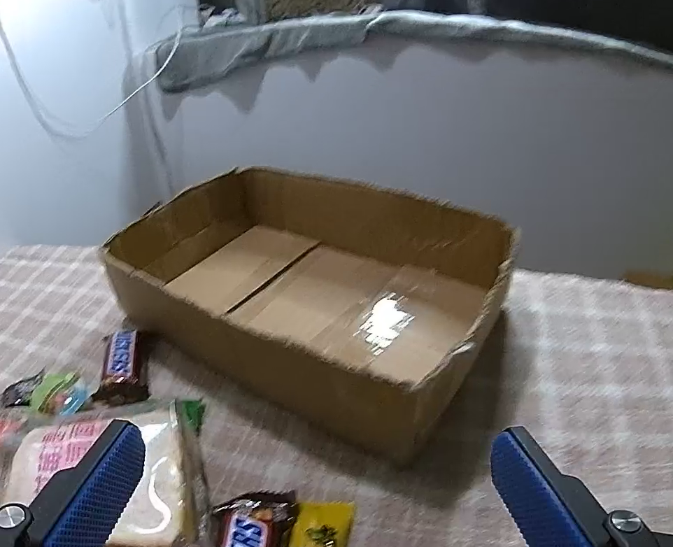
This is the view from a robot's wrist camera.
**Question:** Where in the image can you see the yellow sweet wrapper?
**Answer:** (x=320, y=545)

**Question:** Is a plain brown open cardboard box in the frame?
**Answer:** yes

